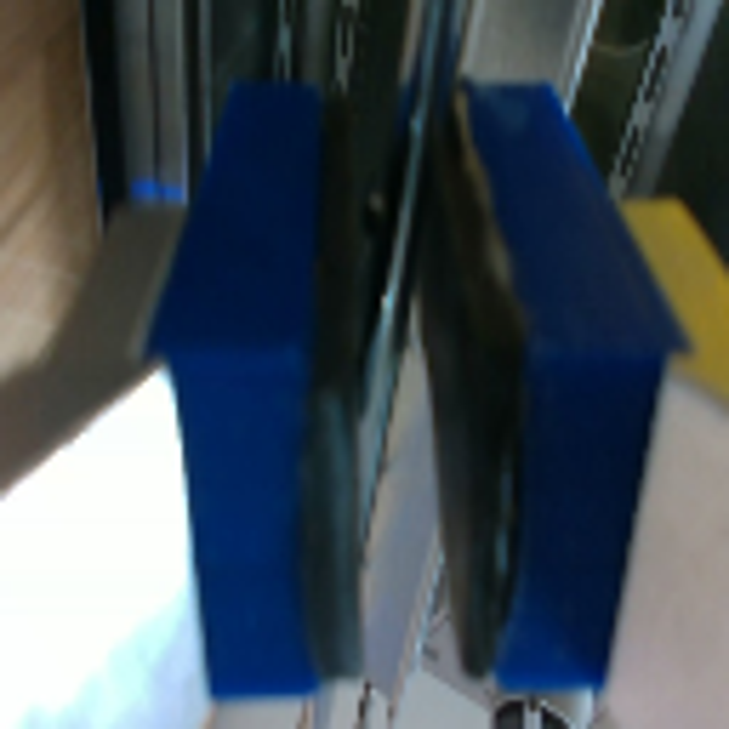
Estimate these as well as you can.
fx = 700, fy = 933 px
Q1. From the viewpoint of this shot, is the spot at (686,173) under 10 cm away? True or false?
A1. false

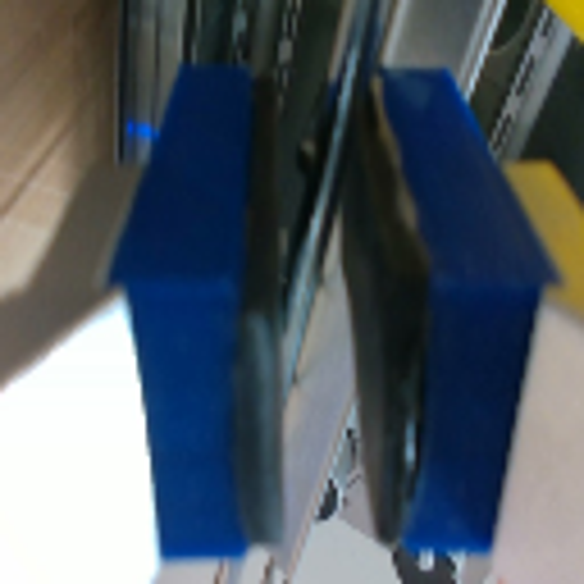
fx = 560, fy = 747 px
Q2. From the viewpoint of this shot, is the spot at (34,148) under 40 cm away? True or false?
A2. true

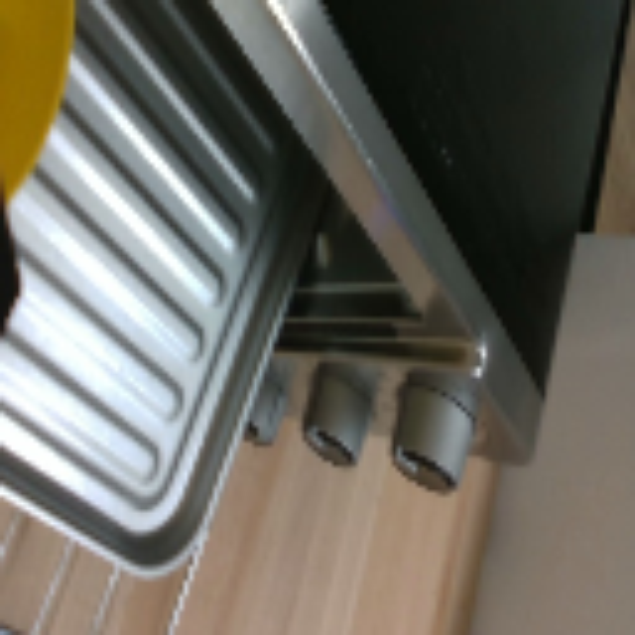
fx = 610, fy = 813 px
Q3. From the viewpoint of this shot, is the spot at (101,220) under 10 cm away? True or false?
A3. false

